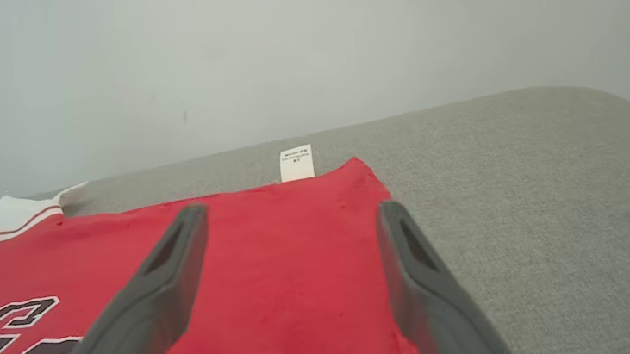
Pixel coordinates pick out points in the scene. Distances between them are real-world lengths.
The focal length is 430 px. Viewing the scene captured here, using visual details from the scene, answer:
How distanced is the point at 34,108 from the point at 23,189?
13.1 centimetres

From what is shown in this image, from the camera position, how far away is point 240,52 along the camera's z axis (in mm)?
559

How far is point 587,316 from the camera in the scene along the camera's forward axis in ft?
0.63

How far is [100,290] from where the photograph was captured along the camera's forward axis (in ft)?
0.85

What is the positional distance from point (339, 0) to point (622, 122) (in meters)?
0.34

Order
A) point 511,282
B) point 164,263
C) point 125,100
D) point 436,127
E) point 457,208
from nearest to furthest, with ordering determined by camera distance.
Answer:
point 164,263, point 511,282, point 457,208, point 436,127, point 125,100

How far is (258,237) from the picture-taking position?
28.0cm

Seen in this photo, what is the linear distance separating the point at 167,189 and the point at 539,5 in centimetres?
50.9

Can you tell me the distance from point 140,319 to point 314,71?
530 millimetres

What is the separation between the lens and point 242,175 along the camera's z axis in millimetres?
376

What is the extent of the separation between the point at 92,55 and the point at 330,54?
0.31 m

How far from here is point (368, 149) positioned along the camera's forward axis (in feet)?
1.25

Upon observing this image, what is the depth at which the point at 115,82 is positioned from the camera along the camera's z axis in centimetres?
56.4

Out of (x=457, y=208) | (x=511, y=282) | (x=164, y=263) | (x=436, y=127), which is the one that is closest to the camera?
(x=164, y=263)

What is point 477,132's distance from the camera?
0.37 m

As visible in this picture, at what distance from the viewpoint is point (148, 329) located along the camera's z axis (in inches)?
2.80

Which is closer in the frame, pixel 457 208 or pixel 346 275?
pixel 346 275

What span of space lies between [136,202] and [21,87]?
337mm

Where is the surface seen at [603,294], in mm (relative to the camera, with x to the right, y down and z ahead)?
(140, 57, 202)

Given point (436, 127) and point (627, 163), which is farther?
point (436, 127)

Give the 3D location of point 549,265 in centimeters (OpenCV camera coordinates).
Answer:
(12.3, 4.7, 22.2)

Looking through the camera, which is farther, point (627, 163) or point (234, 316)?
point (627, 163)

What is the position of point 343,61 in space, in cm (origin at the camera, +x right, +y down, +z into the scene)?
(3.8, -15.3, 57.2)
